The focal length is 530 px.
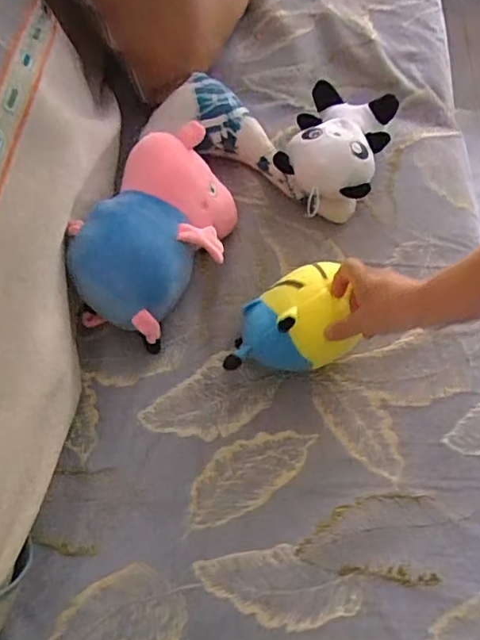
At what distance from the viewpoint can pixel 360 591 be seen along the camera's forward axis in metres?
0.54

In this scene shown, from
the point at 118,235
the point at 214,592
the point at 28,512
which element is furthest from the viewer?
the point at 118,235

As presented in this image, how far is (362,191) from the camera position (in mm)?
712

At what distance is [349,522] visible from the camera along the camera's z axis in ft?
1.85

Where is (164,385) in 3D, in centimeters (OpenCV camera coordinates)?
(-9.3, 8.0, 63.7)

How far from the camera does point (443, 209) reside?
78.3 cm

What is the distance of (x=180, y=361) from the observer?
652 millimetres

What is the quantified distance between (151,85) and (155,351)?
0.49m

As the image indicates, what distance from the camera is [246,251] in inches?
29.00

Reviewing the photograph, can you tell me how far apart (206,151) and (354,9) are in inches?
15.60

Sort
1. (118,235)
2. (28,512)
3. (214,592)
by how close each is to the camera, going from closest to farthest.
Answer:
(28,512)
(214,592)
(118,235)

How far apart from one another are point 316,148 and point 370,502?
1.462ft

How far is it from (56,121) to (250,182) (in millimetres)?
283

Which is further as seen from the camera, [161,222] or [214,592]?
[161,222]

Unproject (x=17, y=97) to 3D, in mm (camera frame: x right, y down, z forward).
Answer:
(-239, -238, 565)

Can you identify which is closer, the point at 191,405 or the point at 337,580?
the point at 337,580

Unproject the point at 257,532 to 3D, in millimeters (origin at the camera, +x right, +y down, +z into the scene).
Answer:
(19, 229, 557)

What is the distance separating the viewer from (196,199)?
66.4 centimetres

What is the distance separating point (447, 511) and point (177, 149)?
52.6cm

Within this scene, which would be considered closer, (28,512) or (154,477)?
(28,512)

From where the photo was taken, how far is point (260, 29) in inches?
35.25

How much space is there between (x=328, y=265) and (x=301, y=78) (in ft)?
1.27

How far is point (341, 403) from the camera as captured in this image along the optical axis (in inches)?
25.05
